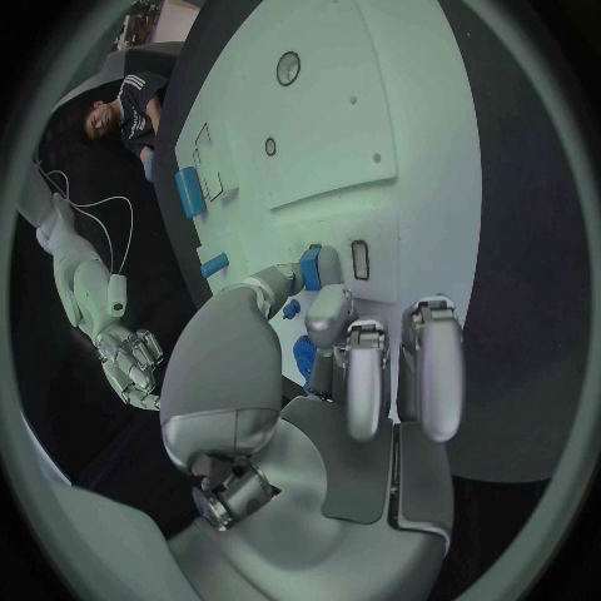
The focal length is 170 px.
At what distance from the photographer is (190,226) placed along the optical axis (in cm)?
30.9

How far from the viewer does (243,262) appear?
0.717ft

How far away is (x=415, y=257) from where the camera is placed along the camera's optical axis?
10.0 centimetres

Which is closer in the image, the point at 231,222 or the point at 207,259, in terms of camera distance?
the point at 231,222

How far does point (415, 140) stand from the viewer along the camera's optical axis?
2.73 inches

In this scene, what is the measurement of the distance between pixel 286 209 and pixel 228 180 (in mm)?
75

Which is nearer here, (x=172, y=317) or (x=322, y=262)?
(x=322, y=262)

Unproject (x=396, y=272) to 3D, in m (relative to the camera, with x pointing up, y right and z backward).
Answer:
(0.016, 0.064, -0.109)

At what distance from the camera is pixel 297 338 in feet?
0.746

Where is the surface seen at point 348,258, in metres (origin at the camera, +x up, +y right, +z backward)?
(0.025, 0.033, -0.124)

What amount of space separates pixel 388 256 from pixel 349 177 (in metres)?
0.049

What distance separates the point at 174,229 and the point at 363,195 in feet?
1.718

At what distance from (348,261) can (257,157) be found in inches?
4.27

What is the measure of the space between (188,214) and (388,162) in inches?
10.05

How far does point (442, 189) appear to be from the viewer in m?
0.072

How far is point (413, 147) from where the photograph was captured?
7.1 centimetres

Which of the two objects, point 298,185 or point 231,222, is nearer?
point 298,185

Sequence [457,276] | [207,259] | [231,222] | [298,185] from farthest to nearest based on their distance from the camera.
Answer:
[207,259], [231,222], [298,185], [457,276]

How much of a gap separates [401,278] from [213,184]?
0.202 m

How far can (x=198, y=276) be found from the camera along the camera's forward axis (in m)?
0.402

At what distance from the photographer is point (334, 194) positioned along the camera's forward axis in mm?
115

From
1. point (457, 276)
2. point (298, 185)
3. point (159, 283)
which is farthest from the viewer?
point (159, 283)

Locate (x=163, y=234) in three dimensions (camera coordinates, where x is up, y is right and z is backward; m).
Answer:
(0.290, -0.771, -0.722)
